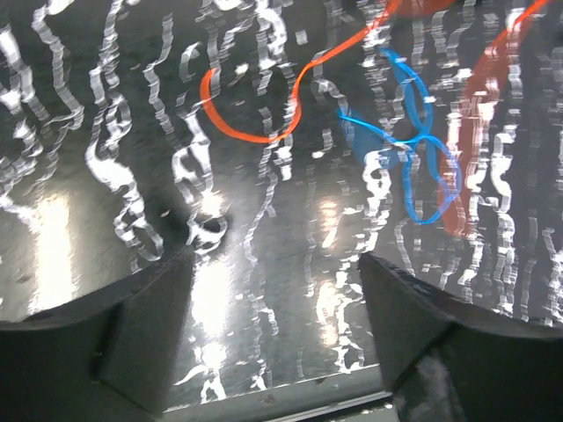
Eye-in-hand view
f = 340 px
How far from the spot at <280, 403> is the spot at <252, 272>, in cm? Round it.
12
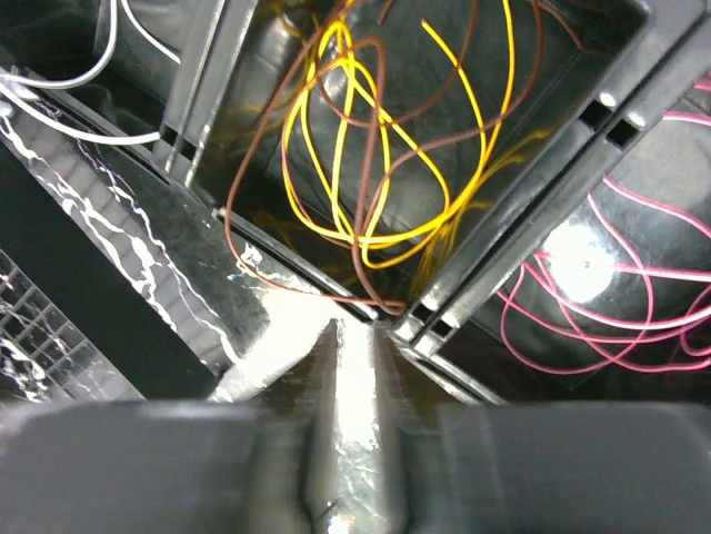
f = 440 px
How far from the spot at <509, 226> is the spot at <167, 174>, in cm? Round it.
14
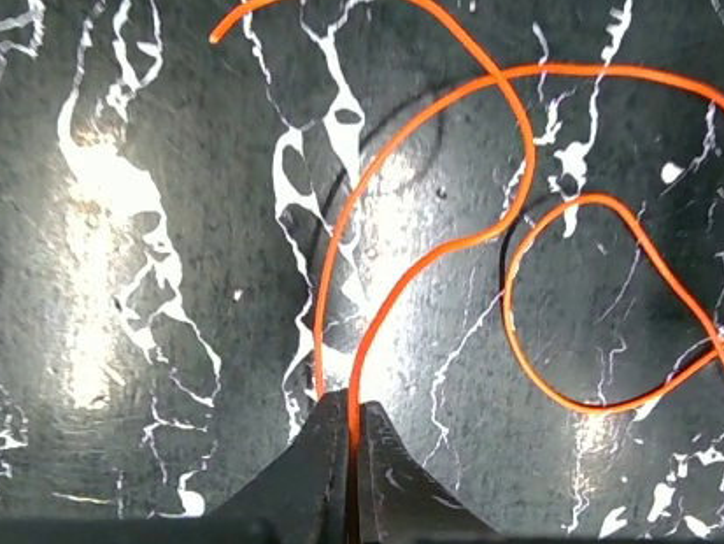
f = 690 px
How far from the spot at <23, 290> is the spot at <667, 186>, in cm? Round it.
19
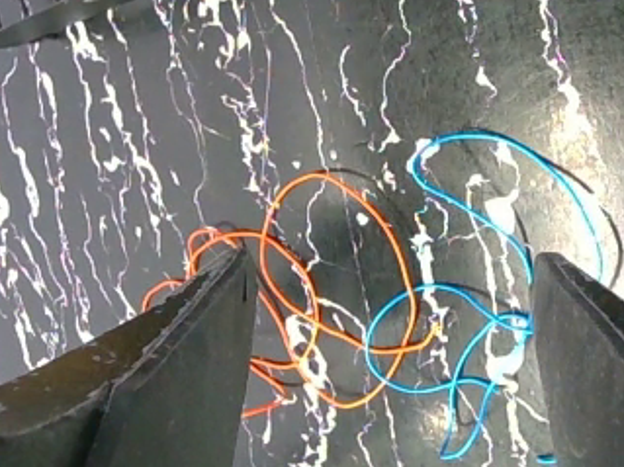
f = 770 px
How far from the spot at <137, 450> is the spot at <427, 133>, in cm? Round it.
29
